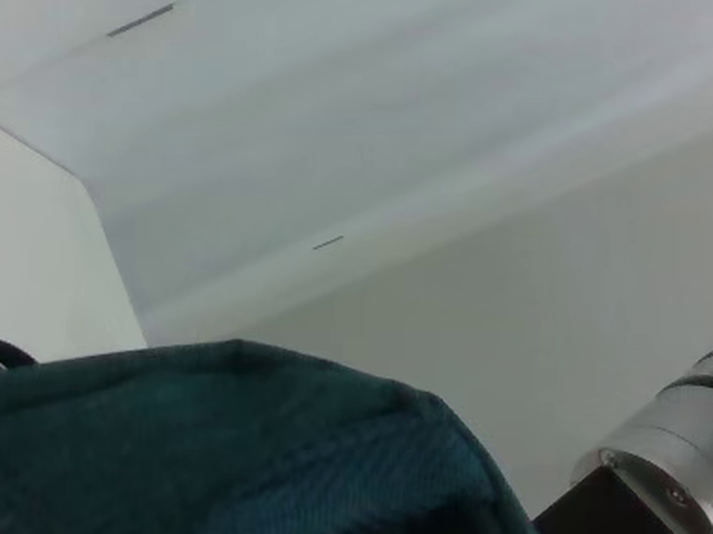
Input: Okay, point [424, 135] versus point [637, 362]: which one's closer to the camera?
Output: Point [424, 135].
Input: Of the two, point [475, 87] and point [229, 40], which one is farther back?
Output: Point [475, 87].
Input: Point [190, 332] — depth? In cm, please. Round it.
Output: About 160 cm.
Input: Point [475, 87] from point [404, 366], distance? In cm, please. Round it.
Output: About 66 cm.
Input: I need the actual distance from point [229, 40] to point [524, 411], not the on-screen one. In cm, please. Round it.
Output: About 95 cm.
Input: Along the viewing direction, how far away is point [404, 366]? In cm, please. Round it.
Output: About 160 cm.
Input: Distance between point [190, 332] and point [424, 135] please
In cm, please. Round it.
Output: About 63 cm.
Input: What depth does the camera see point [524, 411] at? In cm, please. Round it.
Output: About 158 cm.
